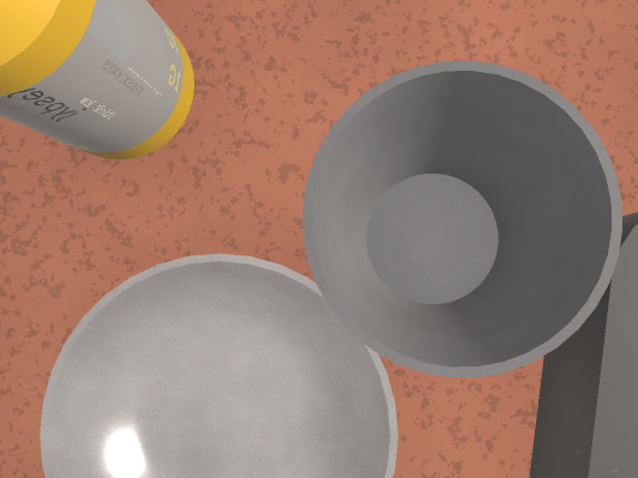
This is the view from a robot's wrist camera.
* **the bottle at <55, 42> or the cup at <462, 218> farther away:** The cup.
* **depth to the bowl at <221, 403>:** 10.0 inches.
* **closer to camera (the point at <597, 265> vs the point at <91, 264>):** The point at <597, 265>.
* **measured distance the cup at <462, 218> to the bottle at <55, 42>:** 6.5 inches.
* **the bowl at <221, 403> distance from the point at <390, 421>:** 3.2 inches.
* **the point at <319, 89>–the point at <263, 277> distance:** 3.6 inches.
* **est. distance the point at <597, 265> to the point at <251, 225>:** 6.0 inches.
